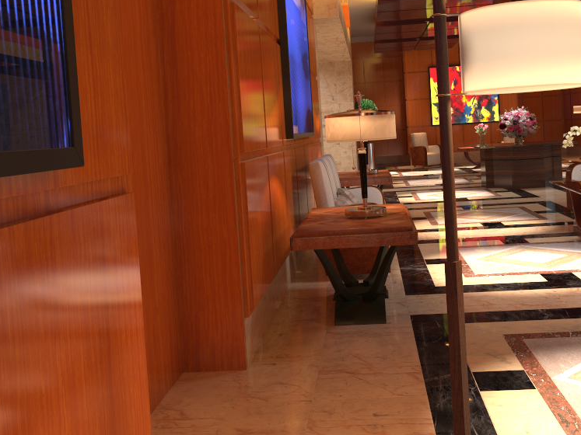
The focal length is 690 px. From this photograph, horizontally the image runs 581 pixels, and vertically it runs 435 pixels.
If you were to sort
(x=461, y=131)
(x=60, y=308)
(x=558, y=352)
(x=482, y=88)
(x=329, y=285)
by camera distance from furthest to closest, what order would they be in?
(x=461, y=131) → (x=329, y=285) → (x=558, y=352) → (x=482, y=88) → (x=60, y=308)

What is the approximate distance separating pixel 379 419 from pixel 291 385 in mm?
576

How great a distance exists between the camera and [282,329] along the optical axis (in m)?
4.20

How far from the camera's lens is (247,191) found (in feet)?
11.6

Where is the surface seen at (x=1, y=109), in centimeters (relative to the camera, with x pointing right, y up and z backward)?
(-46, 17, -112)

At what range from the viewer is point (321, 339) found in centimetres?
396

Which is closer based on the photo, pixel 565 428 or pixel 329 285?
pixel 565 428

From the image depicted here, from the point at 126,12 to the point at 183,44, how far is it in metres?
0.48

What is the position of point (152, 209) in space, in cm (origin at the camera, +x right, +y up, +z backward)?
(-63, 4, -319)

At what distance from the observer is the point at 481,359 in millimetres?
3427

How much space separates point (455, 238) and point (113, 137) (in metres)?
0.88

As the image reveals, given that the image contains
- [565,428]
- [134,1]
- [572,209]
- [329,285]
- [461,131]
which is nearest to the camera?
[565,428]

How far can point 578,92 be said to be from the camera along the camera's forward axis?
19.9 metres

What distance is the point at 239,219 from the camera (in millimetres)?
3487

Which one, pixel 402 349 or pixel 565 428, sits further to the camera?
pixel 402 349

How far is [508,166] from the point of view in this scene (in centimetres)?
1162

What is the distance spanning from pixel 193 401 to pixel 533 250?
3.90 m

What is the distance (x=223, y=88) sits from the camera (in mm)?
3381

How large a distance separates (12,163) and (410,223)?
3.09m

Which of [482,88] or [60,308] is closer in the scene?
[60,308]

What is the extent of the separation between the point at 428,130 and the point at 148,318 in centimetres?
1771

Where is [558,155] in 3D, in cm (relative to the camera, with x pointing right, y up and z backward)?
(466, 107, -1171)

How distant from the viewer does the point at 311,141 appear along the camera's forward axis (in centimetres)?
774
